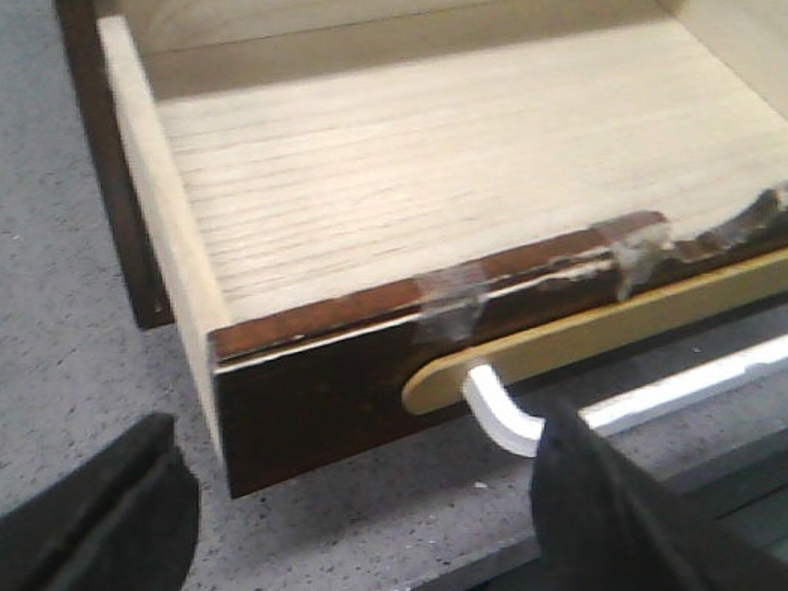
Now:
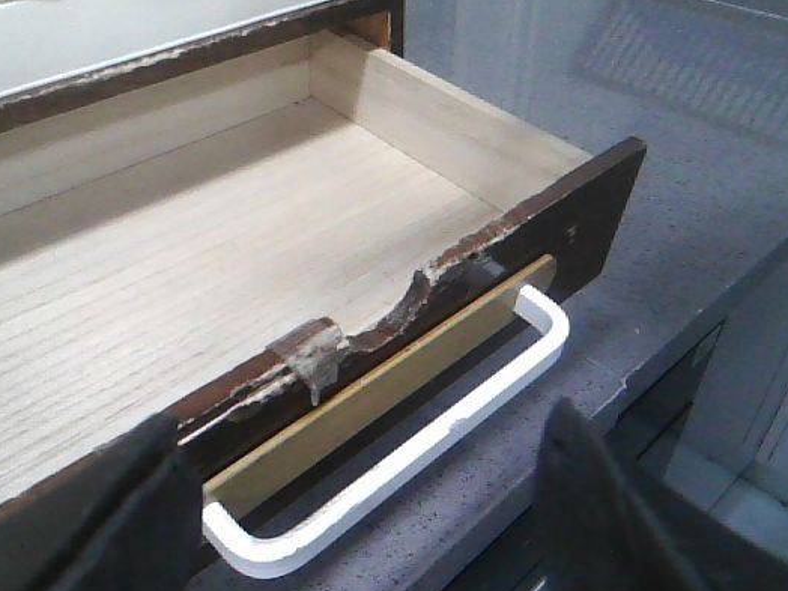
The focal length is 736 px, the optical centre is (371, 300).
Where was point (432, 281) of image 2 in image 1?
[782, 206]
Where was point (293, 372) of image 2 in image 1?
[613, 259]
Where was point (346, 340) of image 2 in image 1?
[669, 243]
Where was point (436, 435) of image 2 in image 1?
[729, 371]
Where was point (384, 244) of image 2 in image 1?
[683, 158]
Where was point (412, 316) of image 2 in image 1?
[742, 238]
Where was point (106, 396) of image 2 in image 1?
[376, 232]
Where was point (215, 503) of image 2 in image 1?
[487, 365]
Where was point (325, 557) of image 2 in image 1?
hidden
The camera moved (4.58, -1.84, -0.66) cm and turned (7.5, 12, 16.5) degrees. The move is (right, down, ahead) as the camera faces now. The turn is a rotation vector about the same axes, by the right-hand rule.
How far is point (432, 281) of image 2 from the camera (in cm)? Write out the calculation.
In image 1: (782, 206)
Lens distortion: small
Without the rotation = (782, 206) rotated by (-7.5, -12, -16.5) degrees = (570, 225)
Parallax in x = 570 - 432 = 138 px
Pixels from centre = 570 - 371 = 199 px
Depth = (focal length · move right - pixels from centre · move ahead) / parallax = (736 · 4.58 - 199 · (-0.66)) / 138 = (3370.88 - (-131.34)) / 138 = 3502.22 / 138 = 25.4 cm
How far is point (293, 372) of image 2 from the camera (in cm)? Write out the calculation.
In image 1: (613, 259)
Lens distortion: small
Without the rotation = (613, 259) rotated by (-7.5, -12, -16.5) degrees = (445, 312)
Parallax in x = 445 - 293 = 152 px
Pixels from centre = 445 - 371 = 74 px
Depth = (focal length · move right - pixels from centre · move ahead) / parallax = (736 · 4.58 - 74 · (-0.66)) / 152 = (3370.88 - (-48.84)) / 152 = 3419.72 / 152 = 22.5 cm
